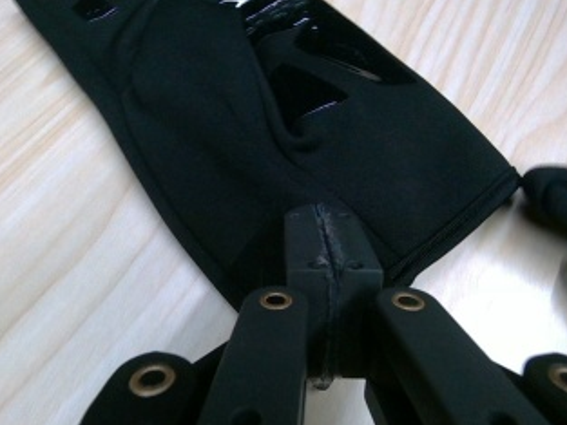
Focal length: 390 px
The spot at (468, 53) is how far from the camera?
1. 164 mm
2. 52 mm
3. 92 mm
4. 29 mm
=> 1
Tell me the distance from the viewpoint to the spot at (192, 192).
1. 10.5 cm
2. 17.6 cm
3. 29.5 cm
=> 1
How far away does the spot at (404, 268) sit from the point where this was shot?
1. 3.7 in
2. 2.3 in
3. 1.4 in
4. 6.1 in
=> 1
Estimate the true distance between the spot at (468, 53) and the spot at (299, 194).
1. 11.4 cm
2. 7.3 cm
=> 1
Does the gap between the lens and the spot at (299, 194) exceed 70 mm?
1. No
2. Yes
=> 2
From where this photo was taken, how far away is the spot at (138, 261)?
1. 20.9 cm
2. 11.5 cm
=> 2
